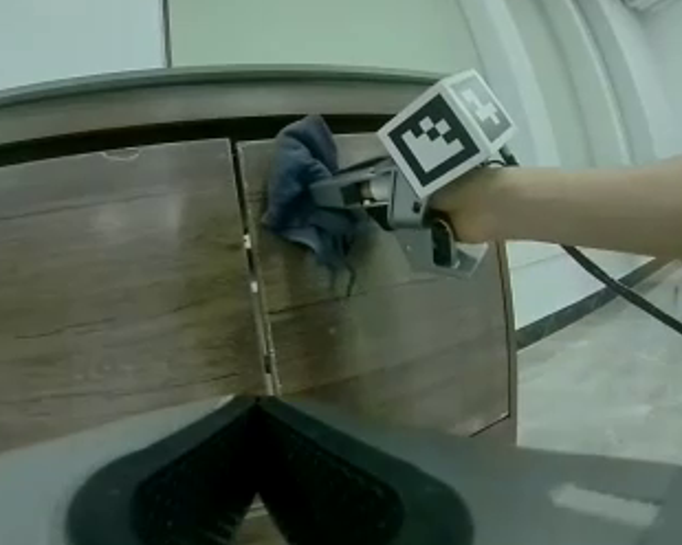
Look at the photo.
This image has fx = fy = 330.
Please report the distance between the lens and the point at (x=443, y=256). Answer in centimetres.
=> ~30.8 centimetres
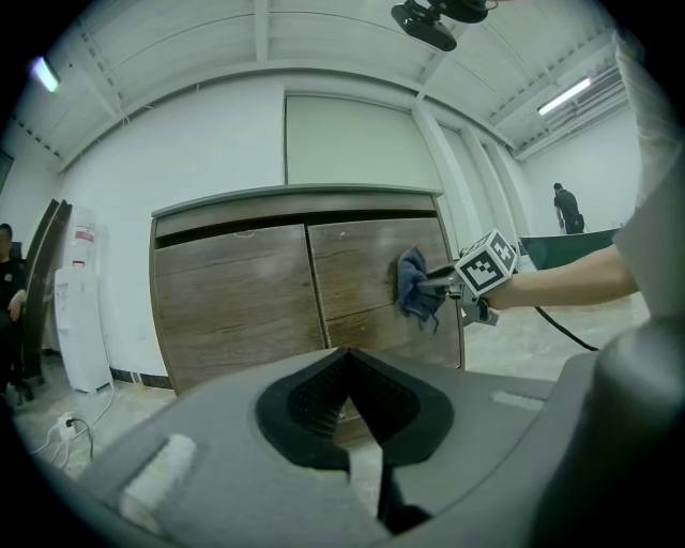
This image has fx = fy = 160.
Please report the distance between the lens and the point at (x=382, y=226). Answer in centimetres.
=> ~37.0 centimetres
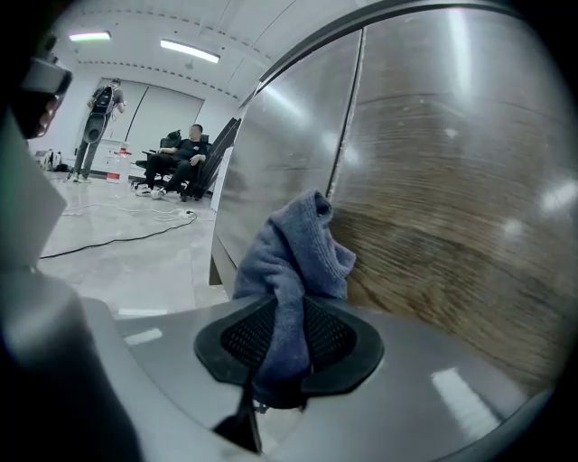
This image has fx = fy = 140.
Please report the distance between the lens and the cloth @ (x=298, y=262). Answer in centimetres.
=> ~10.2 centimetres
